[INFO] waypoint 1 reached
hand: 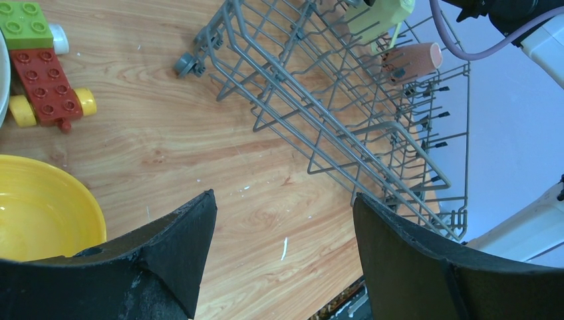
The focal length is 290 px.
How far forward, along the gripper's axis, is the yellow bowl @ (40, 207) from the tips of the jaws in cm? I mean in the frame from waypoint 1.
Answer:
2.5
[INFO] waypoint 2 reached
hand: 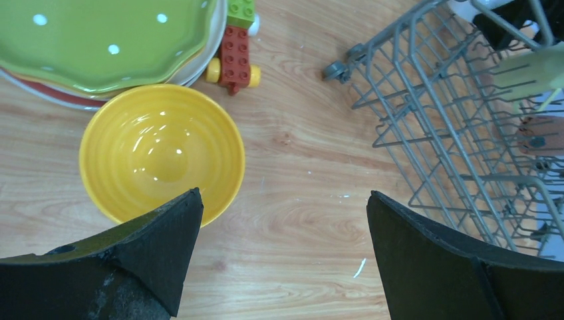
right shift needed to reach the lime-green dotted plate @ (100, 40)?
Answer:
no
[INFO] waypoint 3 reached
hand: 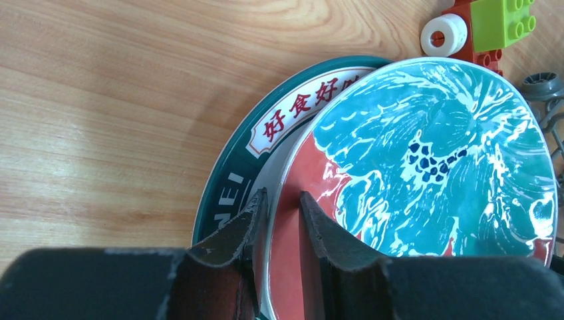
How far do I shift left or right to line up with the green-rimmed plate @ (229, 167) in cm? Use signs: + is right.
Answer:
-2.4
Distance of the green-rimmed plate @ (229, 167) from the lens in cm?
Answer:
12.9
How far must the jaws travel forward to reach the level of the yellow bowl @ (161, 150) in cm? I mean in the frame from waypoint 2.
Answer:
8.6
